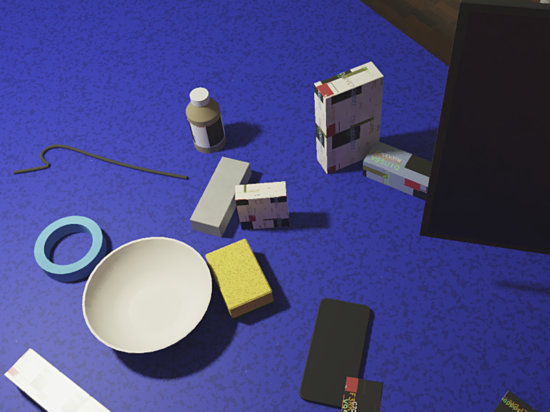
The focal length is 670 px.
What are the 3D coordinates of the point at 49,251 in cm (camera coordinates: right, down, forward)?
(-35.4, 7.2, 105.7)

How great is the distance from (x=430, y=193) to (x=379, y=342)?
23.5 cm

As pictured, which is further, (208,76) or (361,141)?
(208,76)

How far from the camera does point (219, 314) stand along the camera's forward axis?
0.973 metres

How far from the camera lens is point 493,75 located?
2.140 feet

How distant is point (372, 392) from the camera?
0.706 m

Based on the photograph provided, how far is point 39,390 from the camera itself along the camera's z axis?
0.882 meters

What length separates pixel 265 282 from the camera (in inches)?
37.65

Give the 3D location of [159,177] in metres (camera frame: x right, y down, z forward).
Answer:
(-0.194, -0.048, 1.132)

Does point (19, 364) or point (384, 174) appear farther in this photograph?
point (384, 174)

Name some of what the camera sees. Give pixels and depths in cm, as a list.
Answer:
- box (262,205): 100.6 cm
- block (220,197): 106.0 cm
- bottle (205,121): 109.2 cm

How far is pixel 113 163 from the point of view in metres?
1.153

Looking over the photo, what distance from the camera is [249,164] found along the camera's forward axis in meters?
1.099

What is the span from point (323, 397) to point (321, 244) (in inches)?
9.50

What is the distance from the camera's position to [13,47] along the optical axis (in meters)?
1.360

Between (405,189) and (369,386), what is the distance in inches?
16.95

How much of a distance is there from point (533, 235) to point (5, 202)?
0.823 m
